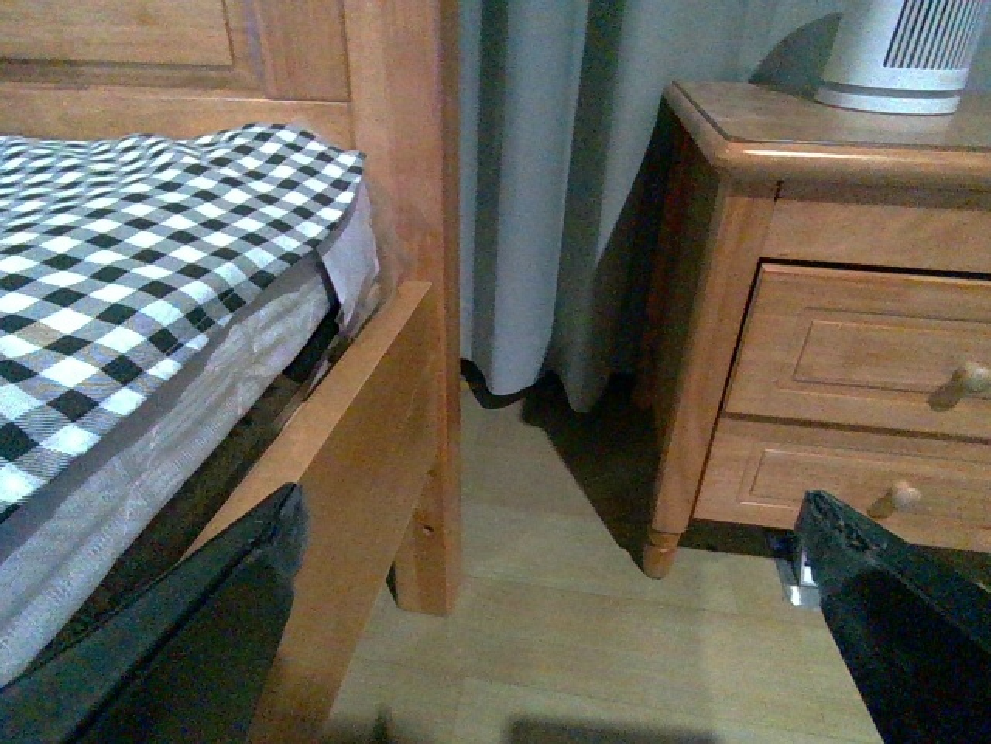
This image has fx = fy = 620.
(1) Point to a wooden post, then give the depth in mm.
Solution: (408, 231), 430mm
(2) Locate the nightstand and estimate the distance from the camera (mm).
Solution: (730, 186), 446mm
